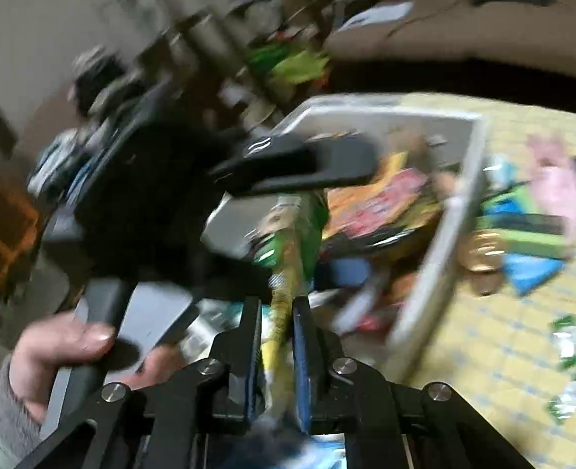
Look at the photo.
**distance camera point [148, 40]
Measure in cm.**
138.3 centimetres

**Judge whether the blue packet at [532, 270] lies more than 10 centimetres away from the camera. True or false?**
True

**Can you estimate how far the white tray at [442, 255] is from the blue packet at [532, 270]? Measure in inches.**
5.1 inches

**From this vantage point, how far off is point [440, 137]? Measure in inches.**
15.0 inches

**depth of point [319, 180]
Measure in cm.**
10.1 centimetres

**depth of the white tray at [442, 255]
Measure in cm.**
24.9 centimetres

